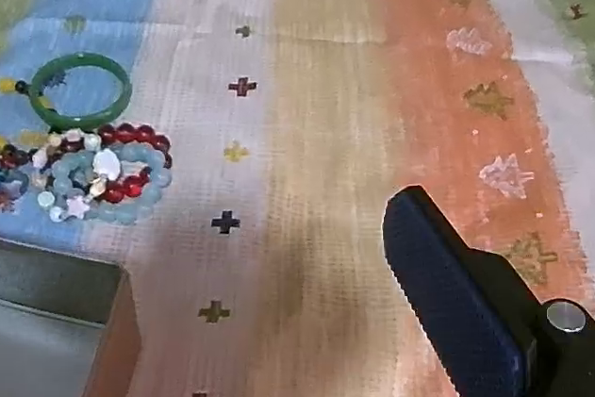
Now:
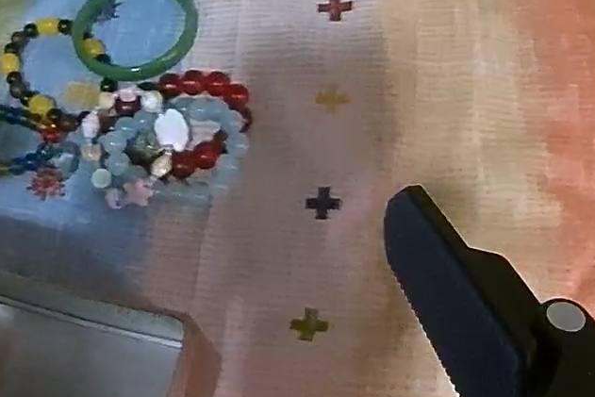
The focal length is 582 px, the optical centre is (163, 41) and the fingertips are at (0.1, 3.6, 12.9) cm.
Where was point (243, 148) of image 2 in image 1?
[164, 180]
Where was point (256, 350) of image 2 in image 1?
[172, 330]
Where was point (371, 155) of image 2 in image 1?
[266, 191]
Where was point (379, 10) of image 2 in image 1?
[277, 91]
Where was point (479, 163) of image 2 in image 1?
[352, 203]
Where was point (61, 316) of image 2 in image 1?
[7, 301]
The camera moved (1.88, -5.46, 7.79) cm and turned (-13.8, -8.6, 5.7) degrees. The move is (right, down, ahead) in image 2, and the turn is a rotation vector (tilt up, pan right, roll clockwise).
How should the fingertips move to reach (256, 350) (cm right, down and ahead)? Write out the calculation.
Same point in image 1: (172, 330)
Lens distortion: large, but it has little effect on this depth
With the camera's turn undone = (172, 330) rotated by (13.8, 8.6, -5.7) degrees = (276, 168)
Parallax in y = 168 − 350 = -182 px
Pixels from centre = 168 − 41 = 127 px
Depth = (focal length × move down − pixels from centre × move ahead) ÷ parallax = (582 × (-5.46) − 127 × 7.79) ÷ (-182) = (-3177.72 − 989.33) ÷ (-182) = -4167.05 ÷ (-182) = 22.9 cm
Right of the camera ≈ 4.1 cm
Down from the camera ≈ 13.7 cm
From the fingertips = (right, down, depth) − fingertips = (4.1, 13.7, 22.9) − (0.1, 3.6, 12.9) = (4.0, 10.1, 10.0) cm
If I closed now, would that point be between the fingertips? no
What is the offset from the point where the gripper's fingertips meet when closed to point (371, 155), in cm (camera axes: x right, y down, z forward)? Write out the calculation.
Same point in image 1: (266, 191)
Lens distortion: large, but it has little effect on this depth
With the camera's turn undone = (266, 191) rotated by (13.8, 8.6, -5.7) degrees = (363, 35)
Parallax in y = 35 − 155 = -120 px
Pixels from centre = 35 − 41 = -6 px
Depth = (focal length × move down − pixels from centre × move ahead) ÷ parallax = (582 × (-5.46) − (-6) × 7.79) ÷ (-120) = (-3177.72 − (-46.74)) ÷ (-120) = -3130.98 ÷ (-120) = 26.1 cm
Right of the camera ≈ 9.9 cm
Down from the camera ≈ 5.4 cm
From the fingertips = (right, down, depth) − fingertips = (9.9, 5.4, 26.1) − (0.1, 3.6, 12.9) = (9.8, 1.8, 13.2) cm
If I closed now, would that point be between the fingertips? no
